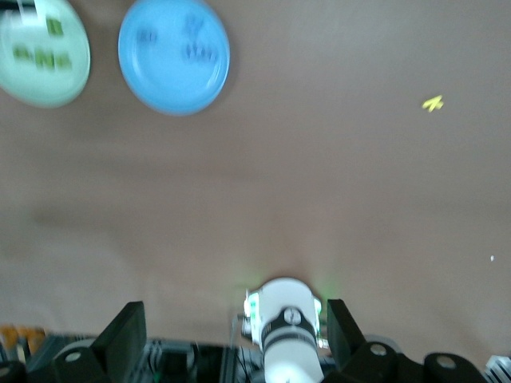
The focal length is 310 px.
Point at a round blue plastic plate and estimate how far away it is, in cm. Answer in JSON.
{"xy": [174, 55], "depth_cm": 56.7}
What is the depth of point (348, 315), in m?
0.130
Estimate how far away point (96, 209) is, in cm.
69.9
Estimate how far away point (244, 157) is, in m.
0.648
